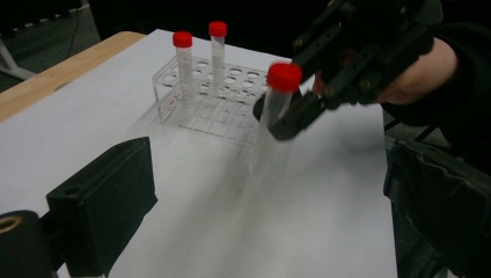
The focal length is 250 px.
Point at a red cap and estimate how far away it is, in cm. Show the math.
Pixel: (284, 78)
Edges: (266, 77), (300, 77)
Apparent size = 300 - 266 = 34 px
True size ≈ 2.1 cm
Depth = focal length · true size / apparent size = 250 · 2.1 / 34 = 15.4 cm
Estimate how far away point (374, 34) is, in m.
0.166
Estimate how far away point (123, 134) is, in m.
0.336
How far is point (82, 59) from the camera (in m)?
0.501
